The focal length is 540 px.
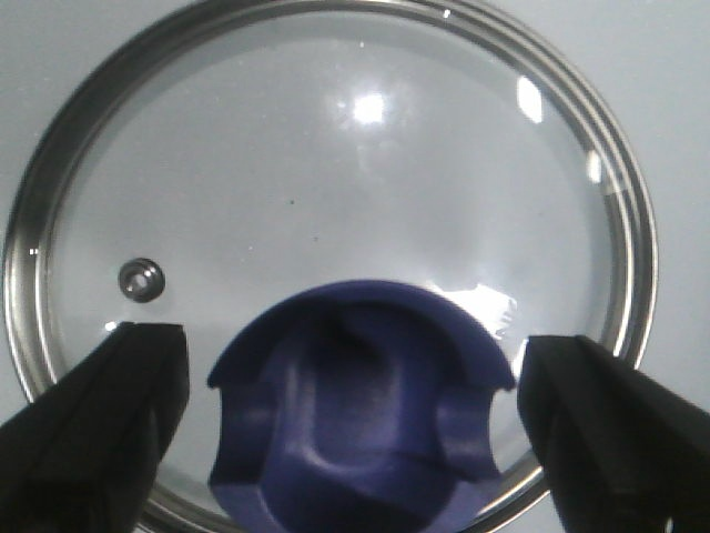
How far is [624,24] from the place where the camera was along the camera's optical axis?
0.145m

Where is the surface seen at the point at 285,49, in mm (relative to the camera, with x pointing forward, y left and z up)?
(138, 18, 49)

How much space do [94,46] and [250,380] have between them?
0.300ft

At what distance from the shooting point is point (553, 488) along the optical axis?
87 millimetres

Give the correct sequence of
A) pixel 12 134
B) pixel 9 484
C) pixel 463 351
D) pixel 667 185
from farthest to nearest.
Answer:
pixel 667 185, pixel 12 134, pixel 463 351, pixel 9 484

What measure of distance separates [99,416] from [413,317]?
0.054 metres

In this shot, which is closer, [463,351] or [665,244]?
[463,351]

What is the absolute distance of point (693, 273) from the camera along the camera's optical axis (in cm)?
16.8

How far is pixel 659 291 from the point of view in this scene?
0.554 ft

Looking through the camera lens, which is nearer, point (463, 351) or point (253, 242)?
point (463, 351)

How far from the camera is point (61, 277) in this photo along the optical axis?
149 millimetres

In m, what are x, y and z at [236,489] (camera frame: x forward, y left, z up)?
(0.104, 0.023, -0.047)

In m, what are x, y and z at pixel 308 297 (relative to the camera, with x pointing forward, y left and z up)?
(0.098, 0.008, -0.010)

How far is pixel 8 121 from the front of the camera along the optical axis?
5.40 inches

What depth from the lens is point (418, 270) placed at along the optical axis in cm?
15.8

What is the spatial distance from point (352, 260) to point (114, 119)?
72 millimetres

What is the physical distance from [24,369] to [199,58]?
0.095 metres

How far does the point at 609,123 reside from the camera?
0.486 ft

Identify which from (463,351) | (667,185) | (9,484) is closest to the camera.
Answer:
(9,484)

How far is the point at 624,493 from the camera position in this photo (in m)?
0.069

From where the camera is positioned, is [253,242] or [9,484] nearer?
[9,484]

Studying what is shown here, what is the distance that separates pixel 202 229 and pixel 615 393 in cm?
10.7

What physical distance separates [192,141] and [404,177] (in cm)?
5.7
